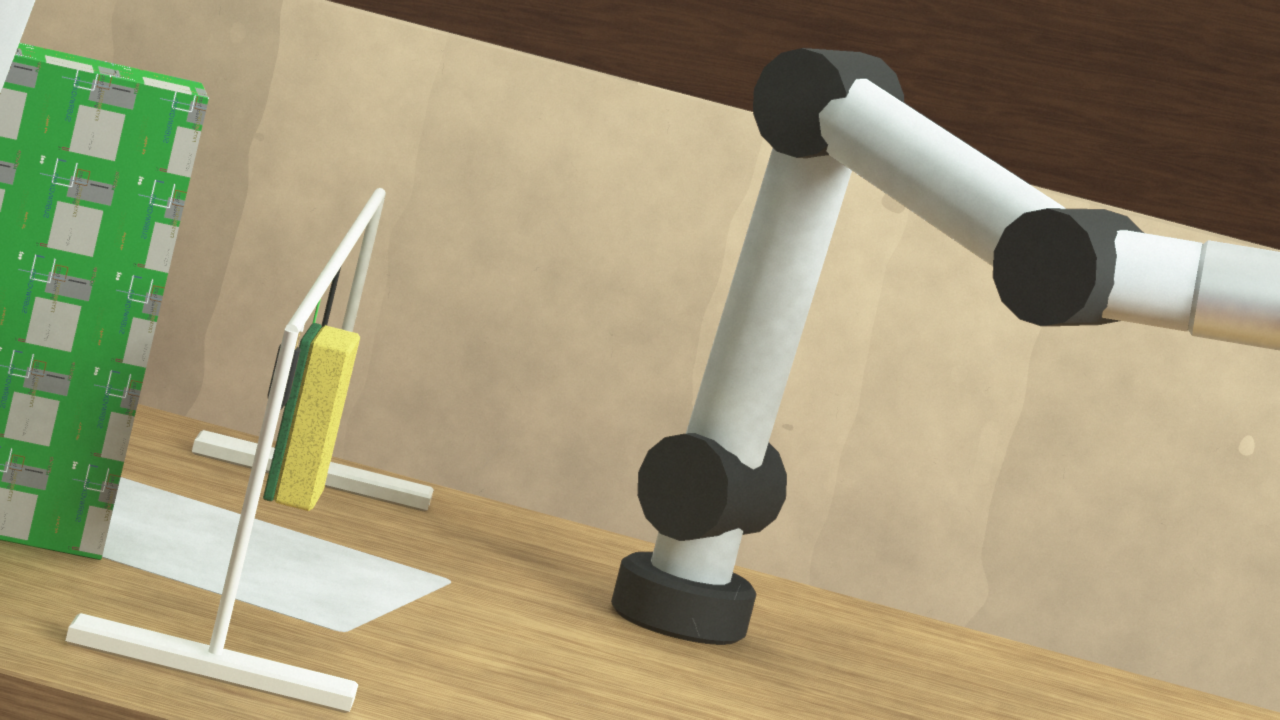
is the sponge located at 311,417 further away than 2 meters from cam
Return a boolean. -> True
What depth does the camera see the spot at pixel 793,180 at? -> 3.01 meters.
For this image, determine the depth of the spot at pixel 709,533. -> 3.04 meters.
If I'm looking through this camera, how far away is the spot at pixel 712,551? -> 3.06 meters.
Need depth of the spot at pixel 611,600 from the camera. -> 3.09 meters.
